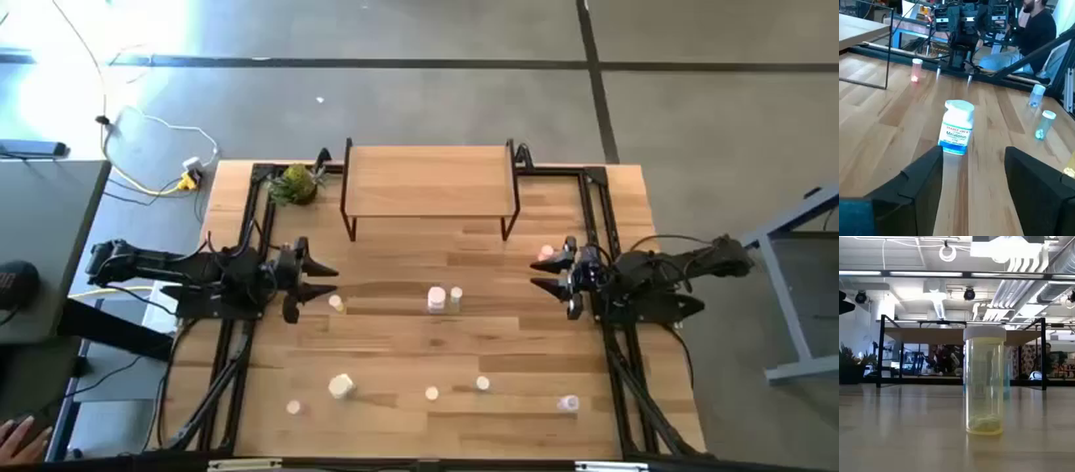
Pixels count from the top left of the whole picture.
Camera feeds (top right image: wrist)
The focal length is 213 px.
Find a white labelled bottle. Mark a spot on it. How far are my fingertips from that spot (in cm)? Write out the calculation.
Where the fingertips would meet: at (978, 157), depth ~ 11.0 cm
White labelled bottle: at (956, 128), depth ~ 33.1 cm
Ahead = object depth - fingertip depth = 33.1 - 11.0 = 22.1 cm
Right of the fingertips ~ -1.3 cm
Down from the fingertips ~ -0.6 cm
Straight-line distance = sqrt(ahead**2 + right**2 + down**2) = sqrt(22.1**2 + (-1.3)**2 + (-0.6)**2) = 22.1 cm
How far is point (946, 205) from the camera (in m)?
0.267
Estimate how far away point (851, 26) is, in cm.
34.6
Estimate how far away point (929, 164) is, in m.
0.081
